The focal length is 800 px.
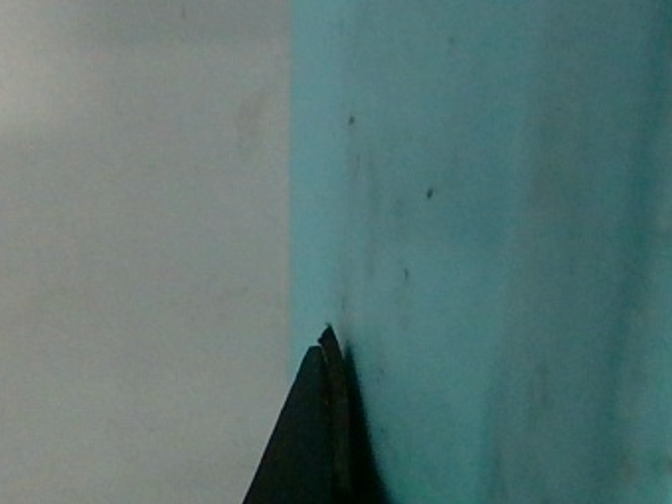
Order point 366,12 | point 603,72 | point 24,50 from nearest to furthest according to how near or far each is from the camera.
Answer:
point 603,72 → point 366,12 → point 24,50

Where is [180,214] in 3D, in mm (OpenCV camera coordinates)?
(-47, -12, 240)

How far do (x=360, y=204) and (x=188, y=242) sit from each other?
0.513 ft

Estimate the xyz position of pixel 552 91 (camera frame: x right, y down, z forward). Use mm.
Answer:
(14, -10, 52)

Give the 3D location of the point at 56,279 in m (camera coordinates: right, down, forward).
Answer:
(-0.084, 0.008, 0.237)

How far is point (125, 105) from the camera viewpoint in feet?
0.76

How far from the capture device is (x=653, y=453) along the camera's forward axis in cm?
5.5

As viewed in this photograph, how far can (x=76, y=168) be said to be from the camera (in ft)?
0.76

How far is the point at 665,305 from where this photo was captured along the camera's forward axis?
58 millimetres

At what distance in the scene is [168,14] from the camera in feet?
0.75

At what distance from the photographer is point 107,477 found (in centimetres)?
25.4

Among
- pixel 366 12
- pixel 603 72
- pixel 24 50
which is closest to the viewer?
pixel 603 72

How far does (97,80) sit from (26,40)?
0.02m

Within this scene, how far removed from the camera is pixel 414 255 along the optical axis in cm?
7.4

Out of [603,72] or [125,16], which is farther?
[125,16]

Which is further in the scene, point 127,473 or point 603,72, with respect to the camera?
point 127,473

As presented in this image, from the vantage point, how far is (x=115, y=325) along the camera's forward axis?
0.24 m

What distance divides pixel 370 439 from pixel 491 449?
2.5cm

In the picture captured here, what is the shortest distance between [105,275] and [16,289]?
0.087 ft

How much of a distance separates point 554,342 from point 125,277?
20.2cm

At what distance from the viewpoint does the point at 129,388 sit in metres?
0.25
